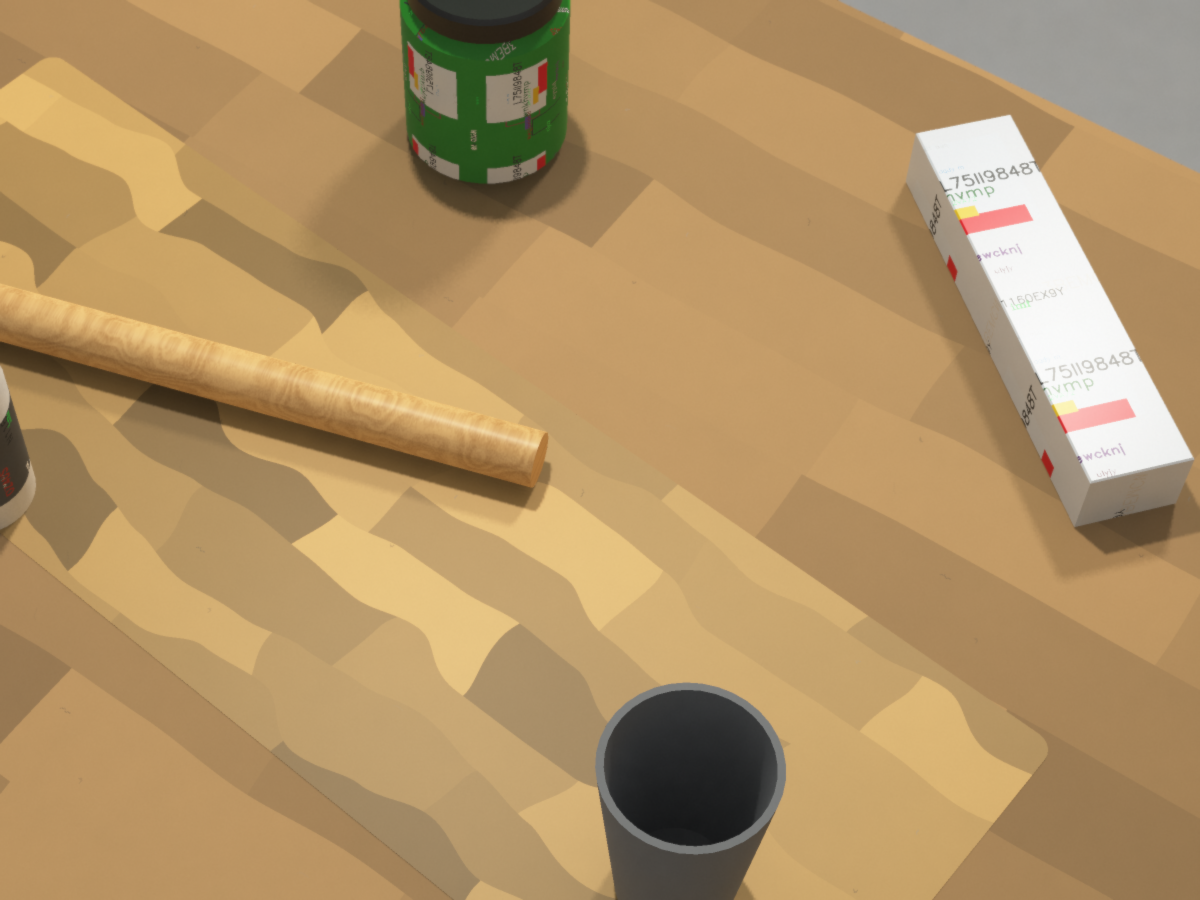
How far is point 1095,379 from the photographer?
0.975 metres

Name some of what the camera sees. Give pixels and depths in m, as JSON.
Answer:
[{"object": "cup", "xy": [686, 791], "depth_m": 0.860}]

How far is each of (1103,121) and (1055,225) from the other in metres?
1.255

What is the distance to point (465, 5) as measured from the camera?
0.993 metres

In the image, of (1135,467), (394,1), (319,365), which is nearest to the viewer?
(1135,467)

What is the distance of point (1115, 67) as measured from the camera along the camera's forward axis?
227.0 cm

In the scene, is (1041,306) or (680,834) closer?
(680,834)

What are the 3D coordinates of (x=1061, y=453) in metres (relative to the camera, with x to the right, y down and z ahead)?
(0.198, 0.002, 0.968)

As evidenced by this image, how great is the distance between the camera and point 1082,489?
0.954 m

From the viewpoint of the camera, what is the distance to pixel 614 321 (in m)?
1.030

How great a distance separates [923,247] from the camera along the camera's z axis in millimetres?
1061

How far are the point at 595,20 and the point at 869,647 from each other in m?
0.381

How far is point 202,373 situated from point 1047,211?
0.387m

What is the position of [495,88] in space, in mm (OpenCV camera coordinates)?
(-47, -163, 1016)

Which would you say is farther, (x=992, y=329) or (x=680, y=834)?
(x=992, y=329)

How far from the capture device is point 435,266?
41.15 inches

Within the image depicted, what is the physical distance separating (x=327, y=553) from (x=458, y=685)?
0.085 m

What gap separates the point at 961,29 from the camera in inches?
90.34
